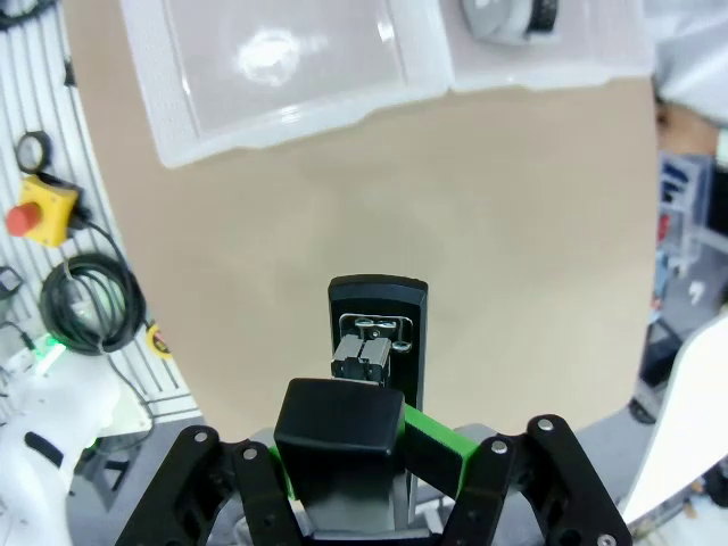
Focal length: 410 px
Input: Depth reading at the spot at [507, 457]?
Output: 0.096 m
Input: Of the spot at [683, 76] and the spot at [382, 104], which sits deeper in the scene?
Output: The spot at [683, 76]
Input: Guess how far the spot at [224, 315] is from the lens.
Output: 0.399 m
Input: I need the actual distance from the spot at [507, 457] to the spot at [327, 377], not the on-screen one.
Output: 0.363 m
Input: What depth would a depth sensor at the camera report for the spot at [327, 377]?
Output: 0.445 m
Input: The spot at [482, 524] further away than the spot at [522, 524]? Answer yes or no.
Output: No
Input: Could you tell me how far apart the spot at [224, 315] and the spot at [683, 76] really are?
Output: 0.625 m
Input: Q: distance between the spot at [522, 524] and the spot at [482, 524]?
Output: 2.798 m
